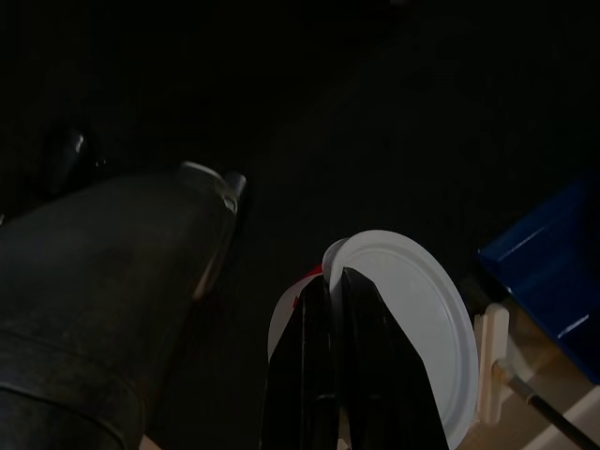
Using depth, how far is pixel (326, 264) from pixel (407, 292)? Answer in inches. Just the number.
1.9

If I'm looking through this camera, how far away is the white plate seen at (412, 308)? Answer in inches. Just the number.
5.4

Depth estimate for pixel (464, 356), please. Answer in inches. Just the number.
5.4

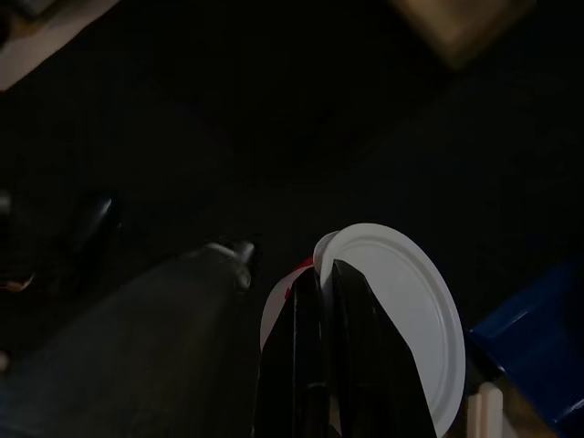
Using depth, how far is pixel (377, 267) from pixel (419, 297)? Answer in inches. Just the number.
0.8

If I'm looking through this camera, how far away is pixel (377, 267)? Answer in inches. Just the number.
5.2

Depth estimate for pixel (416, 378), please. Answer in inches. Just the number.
2.7

